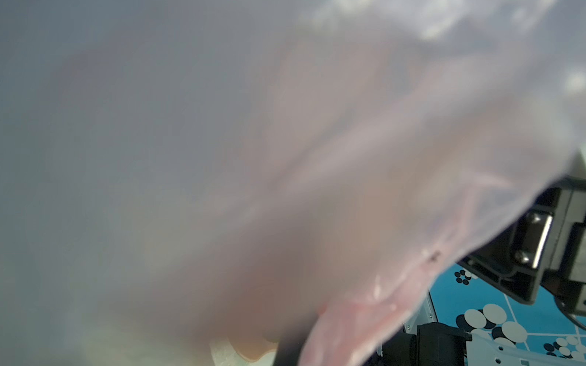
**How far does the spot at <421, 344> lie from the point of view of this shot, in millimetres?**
Looks like 412 millimetres.

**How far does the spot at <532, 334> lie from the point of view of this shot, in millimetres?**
Looks like 581 millimetres.

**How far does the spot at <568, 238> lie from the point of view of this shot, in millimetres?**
Looks like 101 millimetres.

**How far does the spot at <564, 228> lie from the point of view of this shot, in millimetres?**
Looks like 99 millimetres.

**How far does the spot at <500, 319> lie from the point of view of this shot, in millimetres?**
Looks like 617 millimetres.

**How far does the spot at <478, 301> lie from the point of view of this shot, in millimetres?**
Looks like 640 millimetres.

